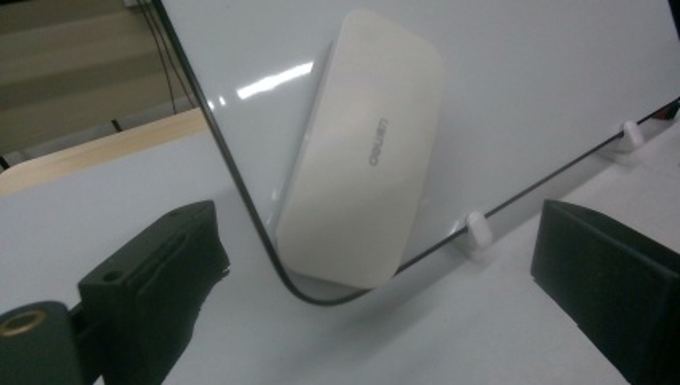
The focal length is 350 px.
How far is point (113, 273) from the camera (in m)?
0.06
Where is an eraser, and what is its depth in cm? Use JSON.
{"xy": [361, 151], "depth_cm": 16.4}
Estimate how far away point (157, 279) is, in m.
0.07
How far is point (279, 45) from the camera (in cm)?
17.4
